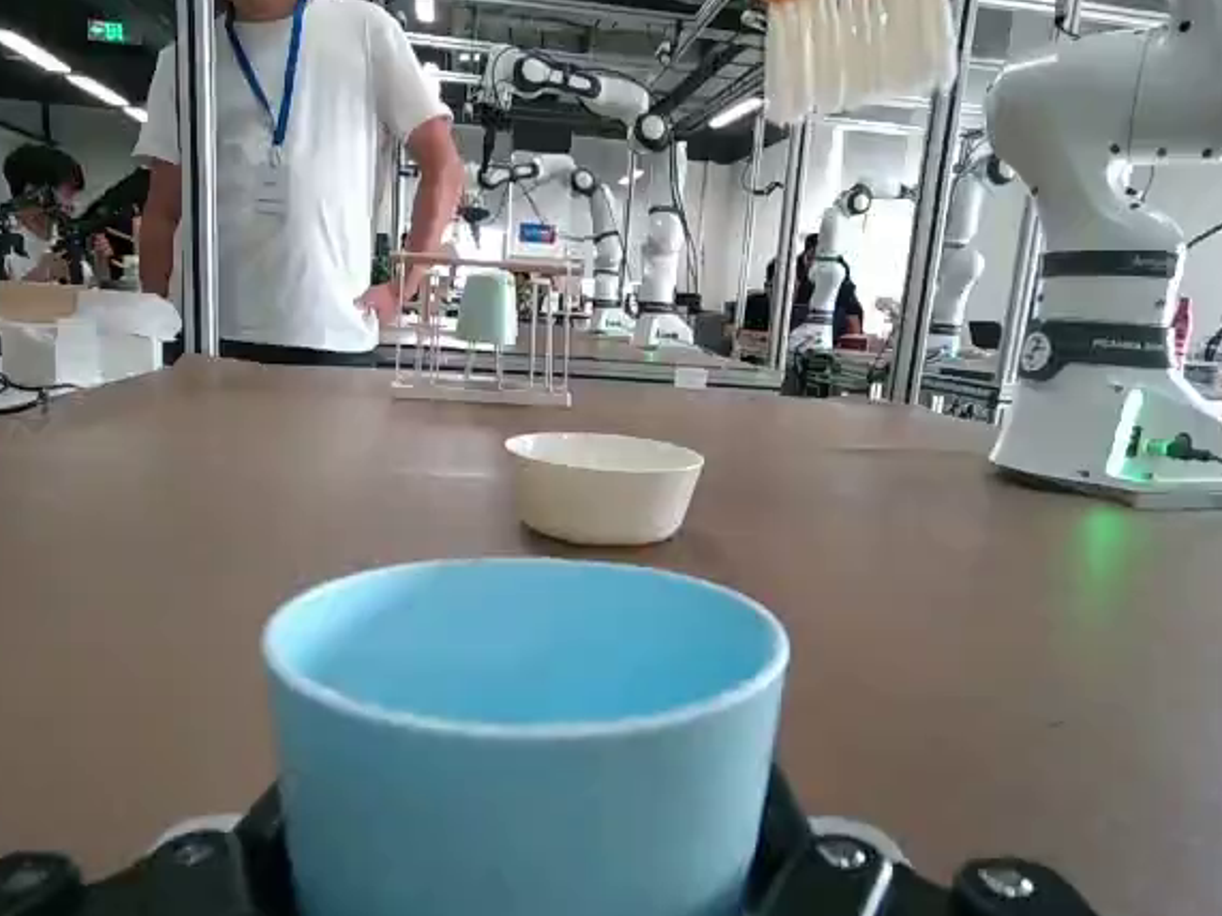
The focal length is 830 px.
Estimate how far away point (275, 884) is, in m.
0.109
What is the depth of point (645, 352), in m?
2.329
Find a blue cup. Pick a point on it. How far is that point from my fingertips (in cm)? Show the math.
Where the fingertips would meet: at (544, 754), depth: about 15.6 cm
Blue cup: at (529, 741), depth: about 8.6 cm
Ahead = object depth - fingertip depth = 8.6 - 15.6 = -7.0 cm
Right of the fingertips: about 0.2 cm
Down from the fingertips: about -2.4 cm
Total distance = sqrt(ahead^2 + right^2 + down^2) = sqrt((-7.0)^2 + 0.2^2 + (-2.4)^2) = 7.4 cm
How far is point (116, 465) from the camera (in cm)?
56.8
